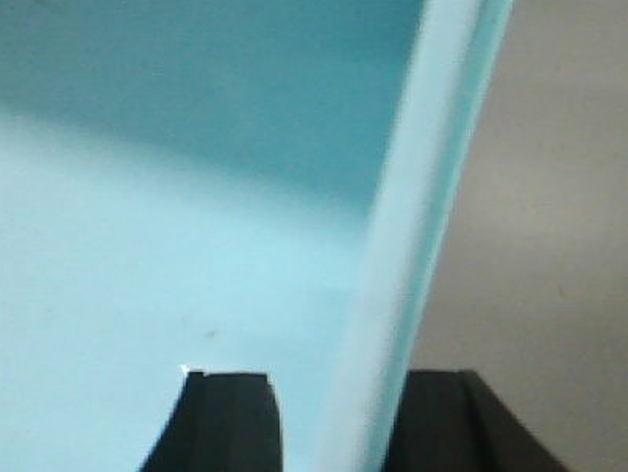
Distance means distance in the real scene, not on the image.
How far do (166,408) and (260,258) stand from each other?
5.4 cm

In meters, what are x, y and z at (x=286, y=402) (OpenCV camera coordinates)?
(-0.009, 0.053, 0.247)

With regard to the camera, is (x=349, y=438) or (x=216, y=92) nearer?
(x=349, y=438)

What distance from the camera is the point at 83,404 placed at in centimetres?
23.4

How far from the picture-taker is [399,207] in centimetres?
11.4

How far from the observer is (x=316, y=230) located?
239 mm

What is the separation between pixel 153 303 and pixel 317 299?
0.165 feet

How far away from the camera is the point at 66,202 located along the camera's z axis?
0.223 metres

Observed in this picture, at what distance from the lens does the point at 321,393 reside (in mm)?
240

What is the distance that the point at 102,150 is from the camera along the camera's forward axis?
0.735 ft

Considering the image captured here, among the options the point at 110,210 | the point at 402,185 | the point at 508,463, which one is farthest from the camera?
the point at 110,210

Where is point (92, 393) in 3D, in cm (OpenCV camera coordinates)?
(-6.6, 4.7, 23.3)

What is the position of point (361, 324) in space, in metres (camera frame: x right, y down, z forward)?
(0.007, 0.012, 0.108)

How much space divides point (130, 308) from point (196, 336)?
0.069ft

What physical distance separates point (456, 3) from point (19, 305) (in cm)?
16.4

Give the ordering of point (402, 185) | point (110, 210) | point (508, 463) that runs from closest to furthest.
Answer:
point (508, 463) → point (402, 185) → point (110, 210)

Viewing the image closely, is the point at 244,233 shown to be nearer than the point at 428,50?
No

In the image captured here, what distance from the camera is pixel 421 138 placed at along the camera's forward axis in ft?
0.379

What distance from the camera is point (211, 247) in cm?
23.6

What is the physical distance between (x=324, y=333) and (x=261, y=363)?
21 millimetres

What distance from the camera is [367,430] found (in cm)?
10.0

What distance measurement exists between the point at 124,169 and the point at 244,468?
0.490 ft
